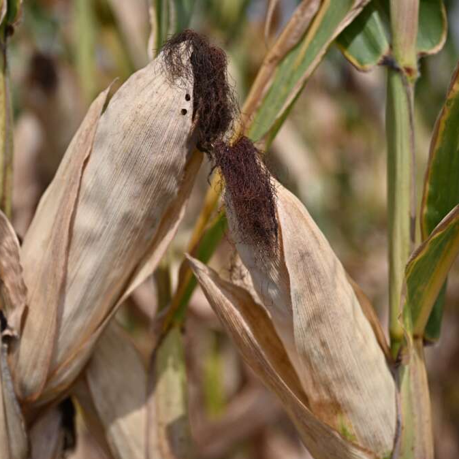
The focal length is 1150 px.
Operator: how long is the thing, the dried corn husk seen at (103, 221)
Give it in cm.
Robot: 22.1
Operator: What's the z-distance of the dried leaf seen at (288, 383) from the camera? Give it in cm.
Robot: 67.5
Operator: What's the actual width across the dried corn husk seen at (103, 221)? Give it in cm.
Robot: 7.5
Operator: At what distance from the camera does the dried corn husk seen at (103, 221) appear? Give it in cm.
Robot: 65.9
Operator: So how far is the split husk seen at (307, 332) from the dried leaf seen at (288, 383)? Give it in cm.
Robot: 4.7
